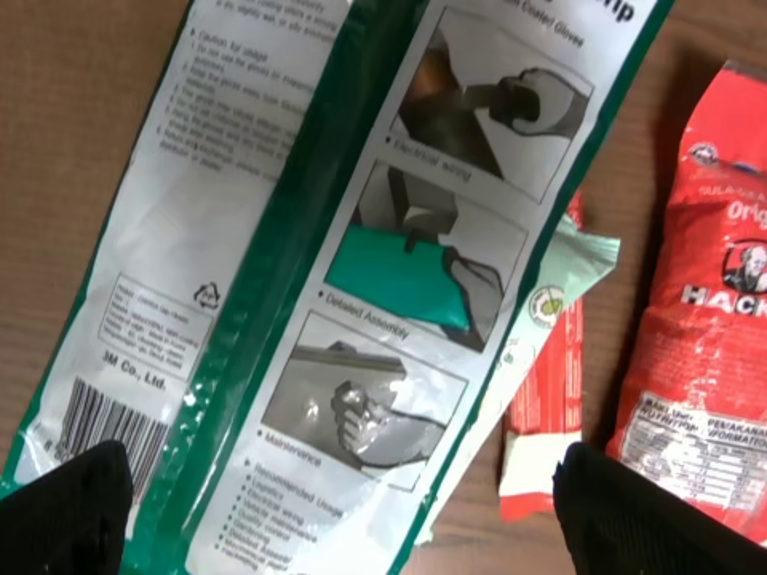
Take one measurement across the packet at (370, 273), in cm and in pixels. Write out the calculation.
Real size ≈ 12.7 cm
Edge pixels: (131, 159), (503, 336)
Size in pixels = √((503 - 131)² + (336 - 159)²) = 412 px
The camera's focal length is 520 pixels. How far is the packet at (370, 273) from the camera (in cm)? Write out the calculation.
Distance = focal length · real size / size in pixels = 520 · 12.7 / 412 = 16.0 cm
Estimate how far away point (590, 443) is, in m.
0.198
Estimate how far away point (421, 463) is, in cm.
15.5
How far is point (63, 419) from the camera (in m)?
0.170
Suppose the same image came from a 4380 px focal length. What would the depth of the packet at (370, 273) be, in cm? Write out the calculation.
Distance = focal length · real size / size in pixels = 4380 · 12.7 / 412 = 135.0 cm
